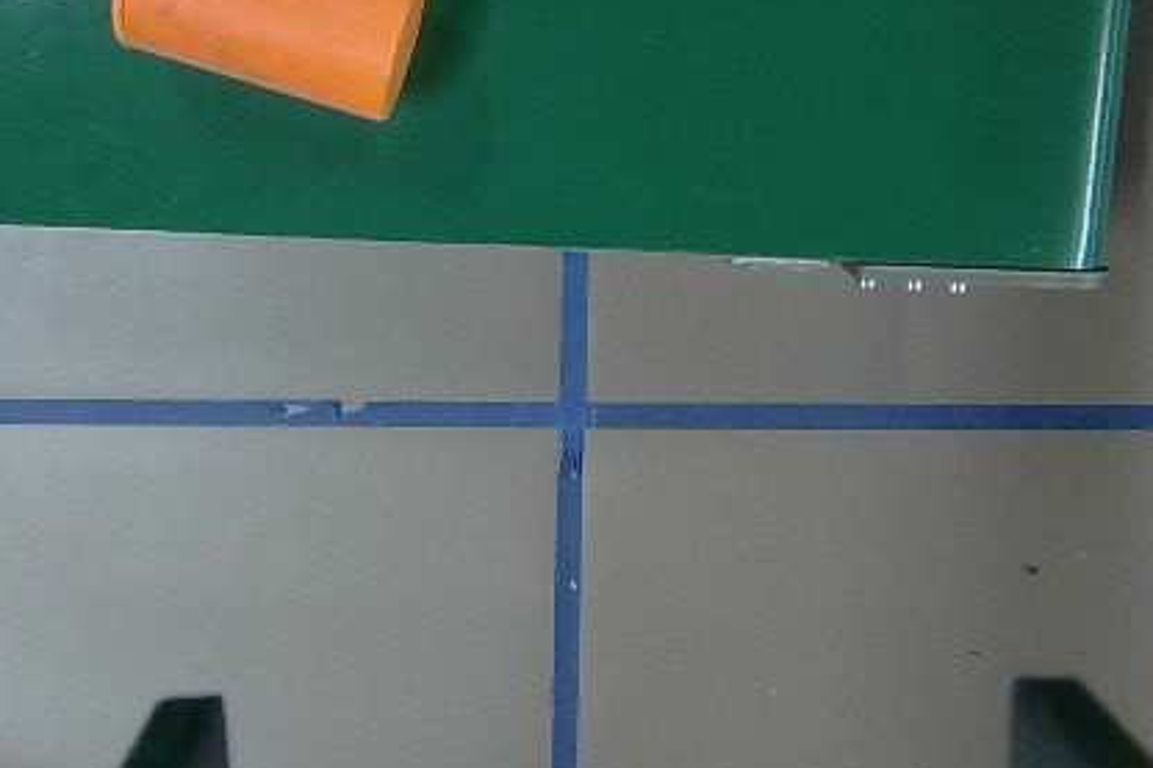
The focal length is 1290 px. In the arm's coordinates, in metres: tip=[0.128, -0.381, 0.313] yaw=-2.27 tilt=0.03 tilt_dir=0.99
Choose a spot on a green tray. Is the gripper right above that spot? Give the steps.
Green tray: pixel (766, 4)
Spot straight below the gripper: (572, 309)
Error right in the picture ≈ 0.060 m
Error up in the picture ≈ 0.104 m
Picture right, in the arm's axes = (cos(yaw), sin(yaw)) = (cos(-2.27), sin(-2.27)) = (-0.644, -0.765)
Picture up, in the arm's axes = (-sin(yaw), cos(yaw)) = (0.765, -0.644)
Move = error right × picture right + error up × picture up = 0.060 × (-0.644, -0.765) + 0.104 × (0.765, -0.644) = (0.041, -0.113) m
New position = tip + move = (0.128, -0.381) + (0.041, -0.113) = (0.169, -0.494) m
Length of the move = √(0.041² + (-0.113)²) = 0.120 m
Lined up (within 0.02 m)? 0.120 ≥ 0.02, so no
